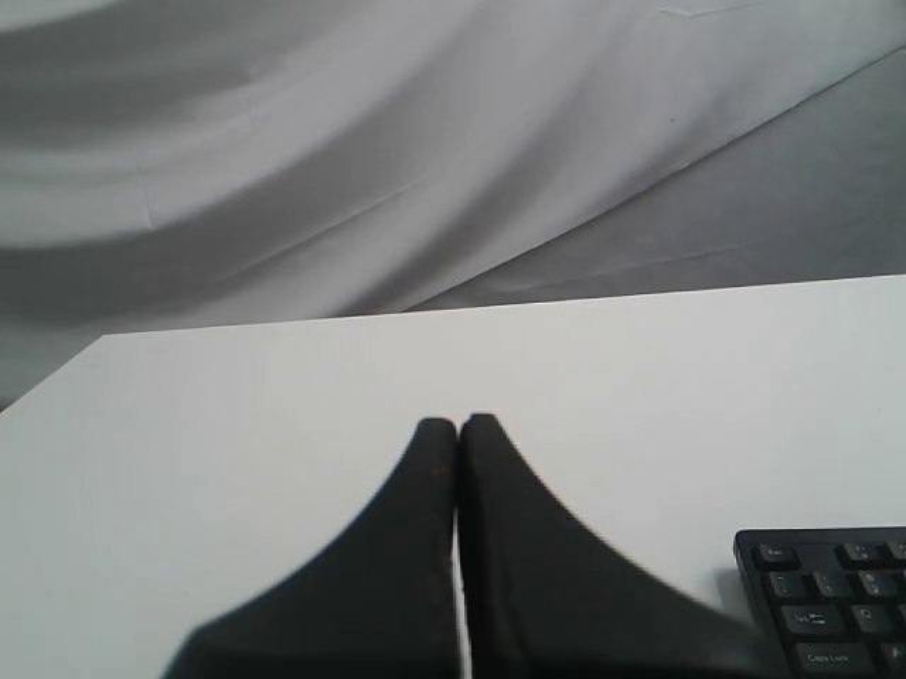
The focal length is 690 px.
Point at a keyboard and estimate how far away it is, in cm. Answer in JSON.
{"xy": [826, 590], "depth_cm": 28.8}
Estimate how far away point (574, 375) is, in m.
0.507
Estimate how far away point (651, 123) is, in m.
1.073
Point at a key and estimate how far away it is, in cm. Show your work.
Position in the image: (807, 621)
Edges: (784, 621), (843, 621)
Span in pixels = 843 - 784 = 59 px
True span ≈ 2.3 cm
Depth = focal length · true span / span in pixels = 690 · 2.3 / 59 = 26.9 cm
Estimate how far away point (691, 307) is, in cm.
57.2
